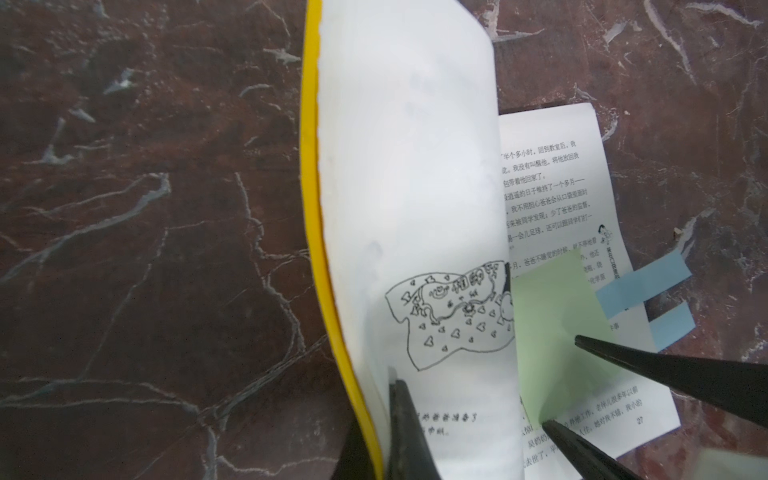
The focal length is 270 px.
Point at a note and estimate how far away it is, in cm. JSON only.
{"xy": [558, 311], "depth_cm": 16.4}
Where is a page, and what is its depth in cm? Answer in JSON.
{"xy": [558, 192], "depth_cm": 17.2}
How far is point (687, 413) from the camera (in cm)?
20.6
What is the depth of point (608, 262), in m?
0.179
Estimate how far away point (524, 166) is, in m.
0.170
